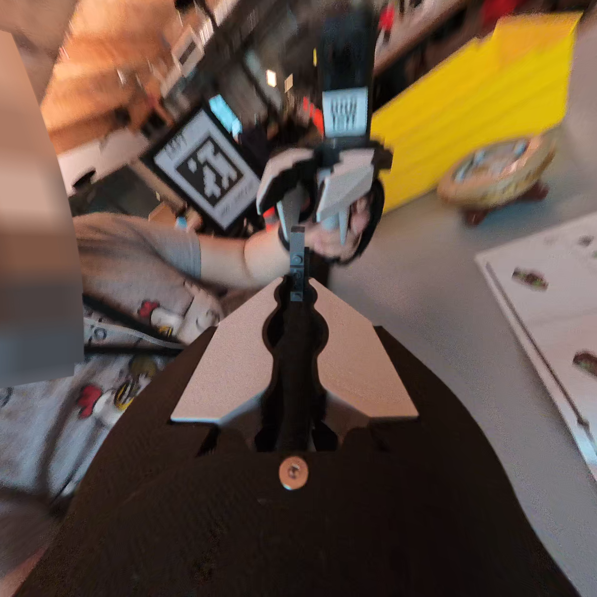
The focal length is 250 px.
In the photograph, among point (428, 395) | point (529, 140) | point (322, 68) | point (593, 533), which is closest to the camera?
point (428, 395)

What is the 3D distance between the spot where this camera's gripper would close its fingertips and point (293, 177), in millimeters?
72

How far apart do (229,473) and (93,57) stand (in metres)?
6.460

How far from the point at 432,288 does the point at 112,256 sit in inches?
16.68

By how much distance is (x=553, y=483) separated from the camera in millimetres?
144

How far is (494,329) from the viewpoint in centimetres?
21.4

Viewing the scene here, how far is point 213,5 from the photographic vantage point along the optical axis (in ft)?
15.450

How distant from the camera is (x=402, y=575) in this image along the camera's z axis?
0.126ft

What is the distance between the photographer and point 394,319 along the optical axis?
285 millimetres

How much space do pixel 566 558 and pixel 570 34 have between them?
1.494 feet

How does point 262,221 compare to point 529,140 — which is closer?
point 529,140

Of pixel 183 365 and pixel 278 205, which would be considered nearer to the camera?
pixel 183 365

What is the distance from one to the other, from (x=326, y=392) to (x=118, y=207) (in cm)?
627.5

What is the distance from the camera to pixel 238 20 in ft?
15.664

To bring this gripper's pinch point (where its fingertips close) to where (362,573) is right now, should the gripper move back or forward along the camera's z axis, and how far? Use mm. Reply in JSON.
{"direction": "back", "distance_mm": 115}

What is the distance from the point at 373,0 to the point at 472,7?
2.234 meters

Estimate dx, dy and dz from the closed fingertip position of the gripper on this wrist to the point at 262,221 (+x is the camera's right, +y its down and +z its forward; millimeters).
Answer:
(-129, -266, 756)

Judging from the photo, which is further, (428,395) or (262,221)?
(262,221)

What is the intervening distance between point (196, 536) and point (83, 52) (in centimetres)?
640.3

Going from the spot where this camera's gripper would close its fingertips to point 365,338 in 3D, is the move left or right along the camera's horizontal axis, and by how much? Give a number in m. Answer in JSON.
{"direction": "right", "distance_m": 0.025}

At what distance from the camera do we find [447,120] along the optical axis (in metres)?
0.330

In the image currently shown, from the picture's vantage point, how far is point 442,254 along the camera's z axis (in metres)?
0.302

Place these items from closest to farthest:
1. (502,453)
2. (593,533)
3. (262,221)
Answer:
(593,533) → (502,453) → (262,221)

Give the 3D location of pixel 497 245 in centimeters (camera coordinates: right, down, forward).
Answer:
(21.0, -5.6, 26.5)

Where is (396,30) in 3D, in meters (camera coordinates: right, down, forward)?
(0.581, -1.580, 1.479)

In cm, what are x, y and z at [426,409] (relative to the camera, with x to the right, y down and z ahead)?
(3.4, 2.9, 6.6)

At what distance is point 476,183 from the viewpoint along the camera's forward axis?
0.264m
